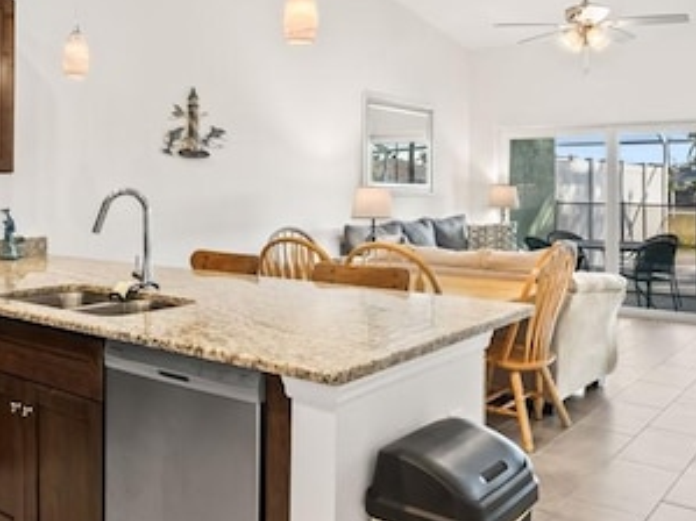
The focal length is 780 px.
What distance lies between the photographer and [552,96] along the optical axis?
8.63m

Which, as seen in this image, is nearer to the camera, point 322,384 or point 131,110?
point 322,384

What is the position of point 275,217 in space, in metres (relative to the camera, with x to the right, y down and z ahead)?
(-0.59, -0.35, 6.24)

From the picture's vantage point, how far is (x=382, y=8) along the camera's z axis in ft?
24.5

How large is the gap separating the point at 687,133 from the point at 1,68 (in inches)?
261

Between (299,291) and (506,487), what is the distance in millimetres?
1290

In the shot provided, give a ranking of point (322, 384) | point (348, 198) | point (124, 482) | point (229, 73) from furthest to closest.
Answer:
point (348, 198), point (229, 73), point (124, 482), point (322, 384)

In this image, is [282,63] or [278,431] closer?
[278,431]

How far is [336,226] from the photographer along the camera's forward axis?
22.9ft

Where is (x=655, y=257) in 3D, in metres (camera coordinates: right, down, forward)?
(3.08, -0.06, 8.21)

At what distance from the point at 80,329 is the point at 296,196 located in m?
4.31

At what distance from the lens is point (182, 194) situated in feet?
17.5

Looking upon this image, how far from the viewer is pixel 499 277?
4252 millimetres

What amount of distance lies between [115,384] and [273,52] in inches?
174

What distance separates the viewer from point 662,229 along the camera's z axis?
8204 millimetres

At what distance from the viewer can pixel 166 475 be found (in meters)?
2.11

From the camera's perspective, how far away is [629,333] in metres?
7.39

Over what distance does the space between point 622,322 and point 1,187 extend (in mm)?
6118

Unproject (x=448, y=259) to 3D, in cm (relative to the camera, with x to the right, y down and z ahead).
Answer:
(56, -1, 455)

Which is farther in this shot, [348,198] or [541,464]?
[348,198]

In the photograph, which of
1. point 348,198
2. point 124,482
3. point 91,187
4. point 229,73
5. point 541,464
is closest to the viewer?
point 124,482

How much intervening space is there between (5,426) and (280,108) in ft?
13.5

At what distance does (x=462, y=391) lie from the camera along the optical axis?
2353mm
